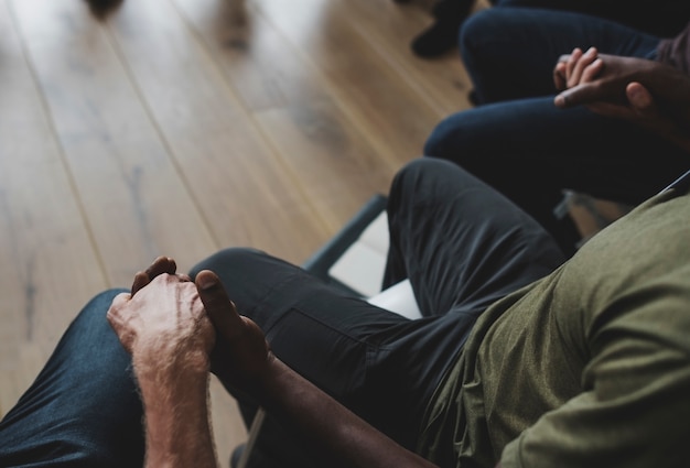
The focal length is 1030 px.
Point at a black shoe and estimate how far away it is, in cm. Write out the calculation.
Pixel: (435, 40)
Edge pixels: (414, 52), (457, 28)
Apparent size = √((457 − 414)² + (52 − 28)²) = 49 px
Real size ≈ 14.0 cm
Depth = focal length × real size ÷ apparent size = 1030 × 14.0 ÷ 49 = 294.3 cm
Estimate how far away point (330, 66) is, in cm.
277.1
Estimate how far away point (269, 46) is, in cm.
280.5
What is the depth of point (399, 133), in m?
2.565
